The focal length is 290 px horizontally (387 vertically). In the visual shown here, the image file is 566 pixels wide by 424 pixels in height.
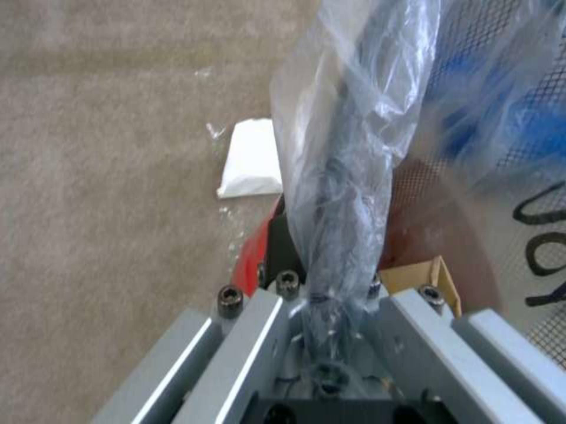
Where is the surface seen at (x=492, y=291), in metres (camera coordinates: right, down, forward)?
(0.155, 0.044, 0.210)

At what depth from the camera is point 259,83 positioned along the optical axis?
2.042ft

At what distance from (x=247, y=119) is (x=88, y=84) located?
298 mm

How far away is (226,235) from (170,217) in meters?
0.10

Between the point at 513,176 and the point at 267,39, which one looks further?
the point at 267,39

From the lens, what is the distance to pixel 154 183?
0.51 metres

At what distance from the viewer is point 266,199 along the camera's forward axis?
0.55 metres

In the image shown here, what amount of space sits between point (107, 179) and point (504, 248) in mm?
543

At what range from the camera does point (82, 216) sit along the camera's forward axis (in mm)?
468

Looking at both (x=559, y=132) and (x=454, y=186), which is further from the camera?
(x=454, y=186)

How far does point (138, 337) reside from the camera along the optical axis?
1.430ft

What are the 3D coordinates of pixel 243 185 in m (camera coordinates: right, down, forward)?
(-0.066, -0.035, 0.518)

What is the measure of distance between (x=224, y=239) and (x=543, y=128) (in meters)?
0.43

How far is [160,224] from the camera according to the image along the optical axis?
491 mm

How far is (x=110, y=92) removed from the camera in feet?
1.77

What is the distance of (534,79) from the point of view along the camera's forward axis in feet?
0.50

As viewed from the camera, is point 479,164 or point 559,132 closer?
point 559,132

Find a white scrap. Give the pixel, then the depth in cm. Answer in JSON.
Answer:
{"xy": [251, 159], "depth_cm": 51.4}
